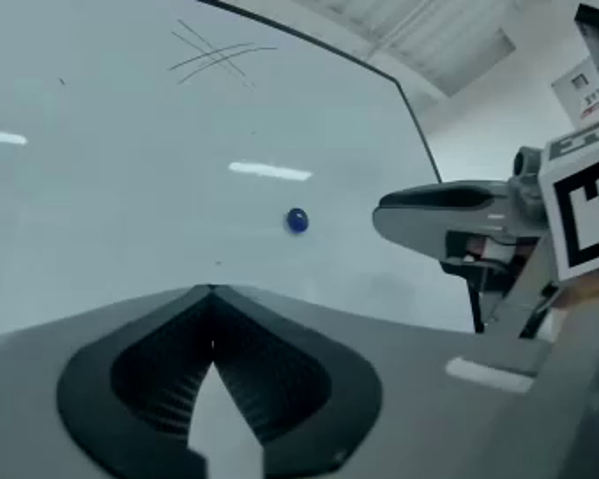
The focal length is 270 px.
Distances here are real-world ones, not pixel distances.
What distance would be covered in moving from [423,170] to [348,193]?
31.0 centimetres

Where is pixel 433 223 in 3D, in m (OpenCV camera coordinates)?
(0.095, -0.008, 0.194)

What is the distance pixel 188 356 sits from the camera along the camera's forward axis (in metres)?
0.096

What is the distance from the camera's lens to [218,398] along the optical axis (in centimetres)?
21.8

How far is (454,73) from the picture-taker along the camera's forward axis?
277.6 cm

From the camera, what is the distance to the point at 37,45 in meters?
0.141

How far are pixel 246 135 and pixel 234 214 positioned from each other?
10.8 centimetres

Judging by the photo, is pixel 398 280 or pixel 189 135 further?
pixel 398 280

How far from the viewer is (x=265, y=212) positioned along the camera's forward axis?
0.301 meters

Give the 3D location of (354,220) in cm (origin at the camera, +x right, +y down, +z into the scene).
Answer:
(7.9, -2.6, 39.9)

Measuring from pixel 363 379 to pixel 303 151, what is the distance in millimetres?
336

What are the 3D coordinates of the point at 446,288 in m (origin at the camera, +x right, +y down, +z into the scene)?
(0.284, 0.103, 0.537)

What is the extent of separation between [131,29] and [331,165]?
0.346 meters

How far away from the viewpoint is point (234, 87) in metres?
0.311

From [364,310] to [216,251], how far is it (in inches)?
8.54

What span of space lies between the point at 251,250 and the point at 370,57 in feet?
8.316

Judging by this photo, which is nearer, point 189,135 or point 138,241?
point 138,241

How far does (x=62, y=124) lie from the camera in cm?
16.5

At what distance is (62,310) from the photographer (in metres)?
0.157

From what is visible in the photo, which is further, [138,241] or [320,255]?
[320,255]

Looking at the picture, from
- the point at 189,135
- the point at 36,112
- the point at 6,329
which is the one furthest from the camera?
the point at 189,135

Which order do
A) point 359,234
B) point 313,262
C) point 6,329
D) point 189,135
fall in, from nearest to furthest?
1. point 6,329
2. point 189,135
3. point 313,262
4. point 359,234

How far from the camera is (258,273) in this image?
27.9cm
